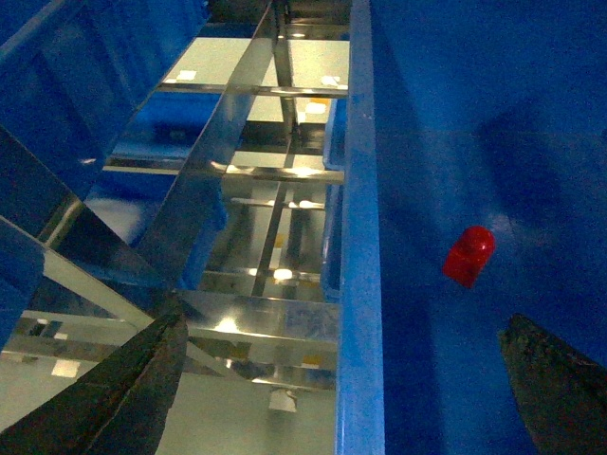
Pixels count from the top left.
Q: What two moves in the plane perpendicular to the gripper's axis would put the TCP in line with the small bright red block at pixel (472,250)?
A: 12.8 centimeters to the right, 10.5 centimeters down
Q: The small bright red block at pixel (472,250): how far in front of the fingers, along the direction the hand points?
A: approx. 20.3 centimeters
